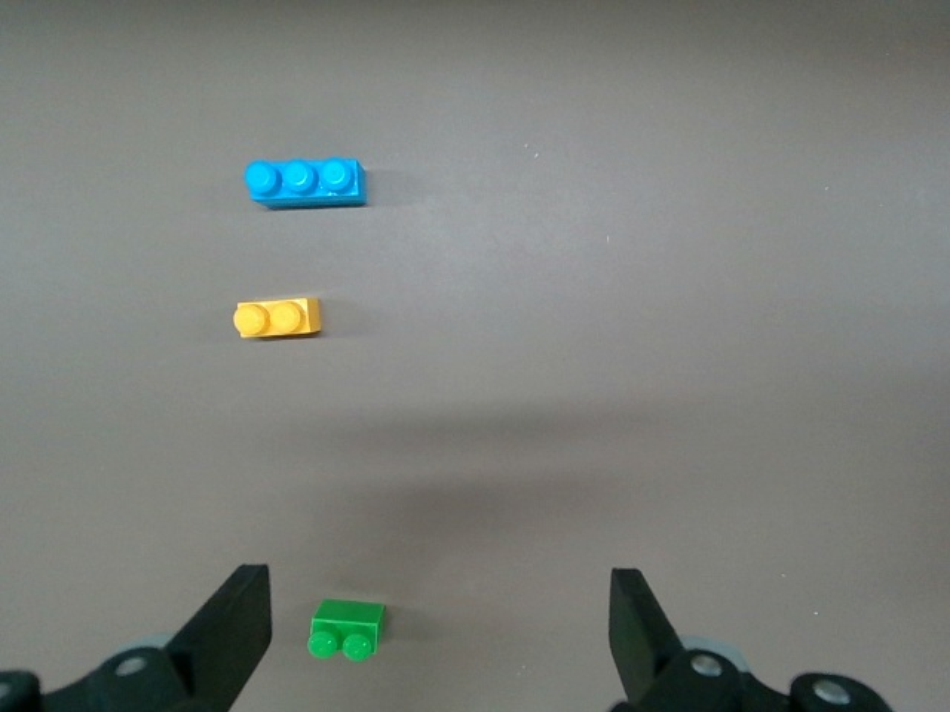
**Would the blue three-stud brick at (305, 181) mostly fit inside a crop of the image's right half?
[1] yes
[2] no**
2

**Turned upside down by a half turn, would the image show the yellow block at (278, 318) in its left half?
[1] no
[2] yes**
1

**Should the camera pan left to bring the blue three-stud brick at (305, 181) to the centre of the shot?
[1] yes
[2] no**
1

